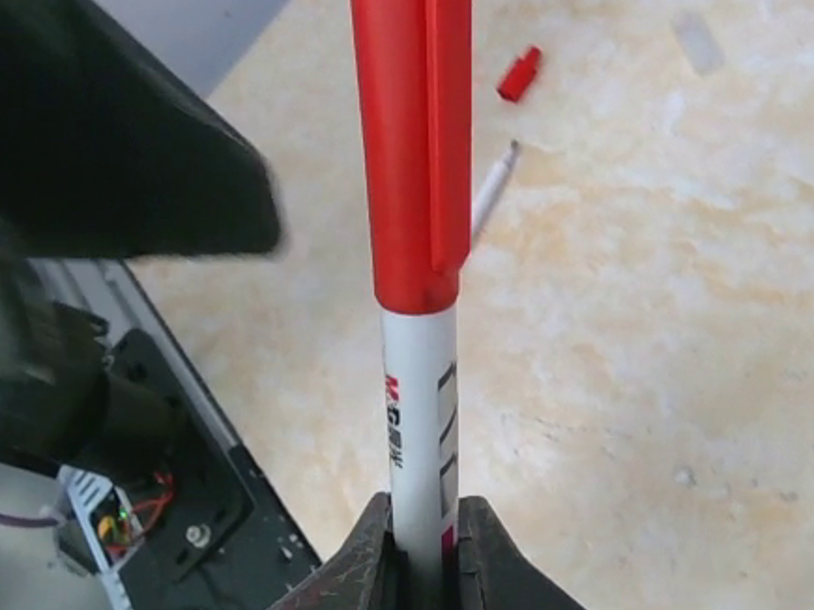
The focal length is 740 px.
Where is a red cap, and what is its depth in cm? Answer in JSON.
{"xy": [412, 4], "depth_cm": 7.2}
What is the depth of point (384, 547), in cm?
11.8
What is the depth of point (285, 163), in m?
0.531
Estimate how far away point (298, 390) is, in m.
0.451
